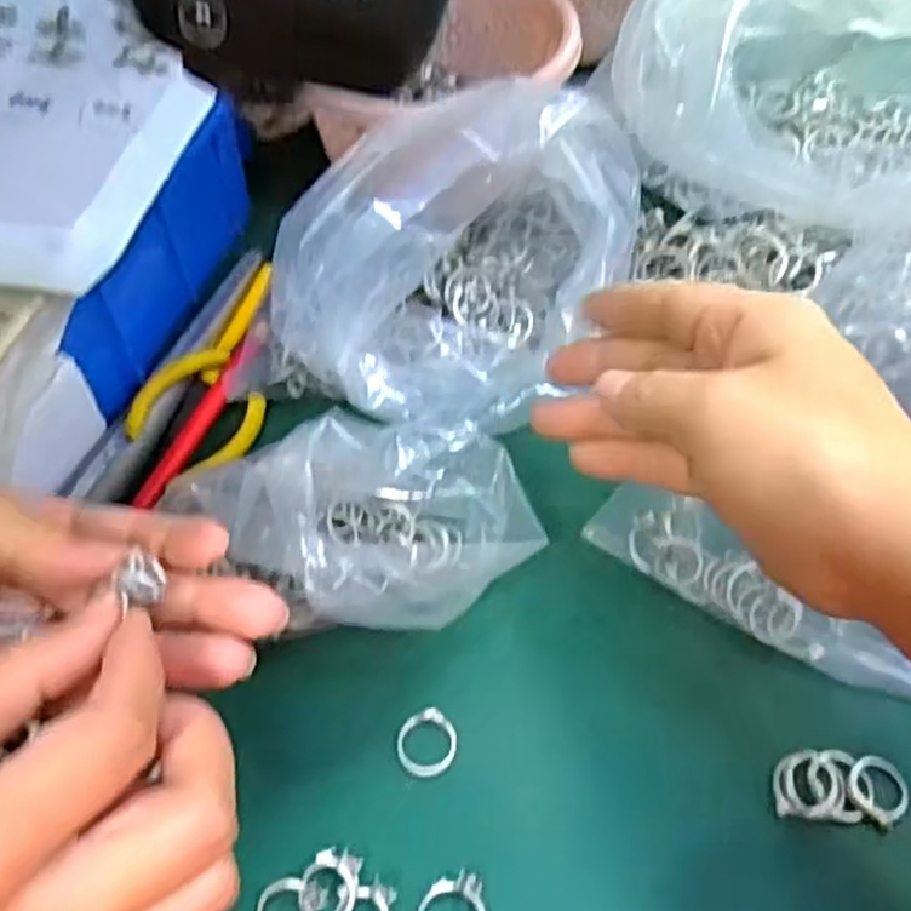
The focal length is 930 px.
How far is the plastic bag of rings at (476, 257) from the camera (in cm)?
39.8
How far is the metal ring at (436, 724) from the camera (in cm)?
33.4
